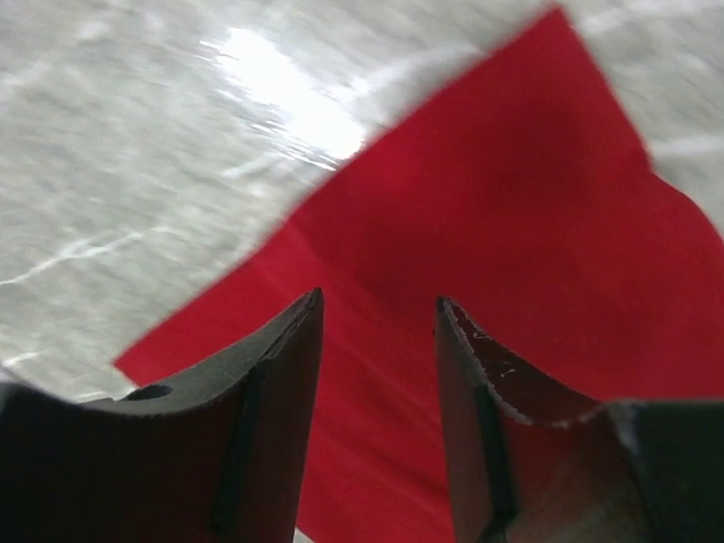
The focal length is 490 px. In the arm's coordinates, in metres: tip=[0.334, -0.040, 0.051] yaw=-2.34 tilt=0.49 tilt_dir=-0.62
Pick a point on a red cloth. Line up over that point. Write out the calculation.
Red cloth: at (514, 200)
Going straight down, the gripper lands at: (390, 256)
Gap right in the picture ≈ 0.044 m
Gap up in the picture ≈ 0.023 m
Picture right, in the arm's axes = (cos(yaw), sin(yaw)) = (cos(-2.34), sin(-2.34)) = (-0.696, -0.718)
Picture up, in the arm's axes = (-sin(yaw), cos(yaw)) = (0.718, -0.696)
Move = gap right × picture right + gap up × picture up = 0.044 × (-0.696, -0.718) + 0.023 × (0.718, -0.696) = (-0.014, -0.048) m
New position = tip + move = (0.334, -0.040) + (-0.014, -0.048) = (0.320, -0.088) m
Distance to move = √((-0.014)² + (-0.048)²) = 0.050 m
Lined up before moving (within 0.02 m)? 0.050 ≥ 0.02, so no
